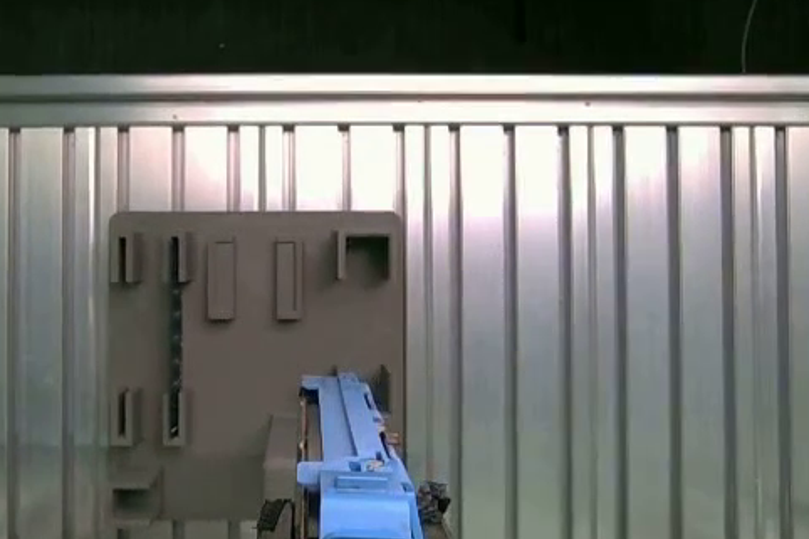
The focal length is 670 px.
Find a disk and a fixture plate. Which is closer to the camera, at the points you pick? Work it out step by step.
Disk: at (349, 452), depth ≈ 17.4 cm
Fixture plate: at (257, 343), depth ≈ 46.3 cm
Comparison: 17.4 < 46.3
Closer to the camera: disk
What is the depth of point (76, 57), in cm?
131.2
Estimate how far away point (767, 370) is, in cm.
47.4
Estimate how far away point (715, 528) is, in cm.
47.3
